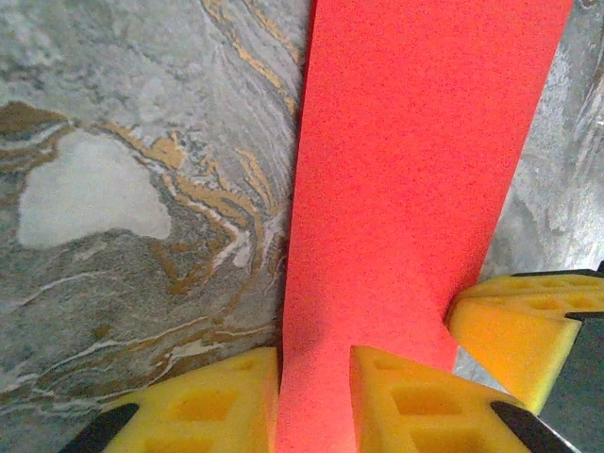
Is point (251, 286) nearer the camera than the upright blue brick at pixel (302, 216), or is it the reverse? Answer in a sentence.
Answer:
The camera can't see the upright blue brick from here.
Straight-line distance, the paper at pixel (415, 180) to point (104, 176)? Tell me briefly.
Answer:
Looks like 3.0 inches.
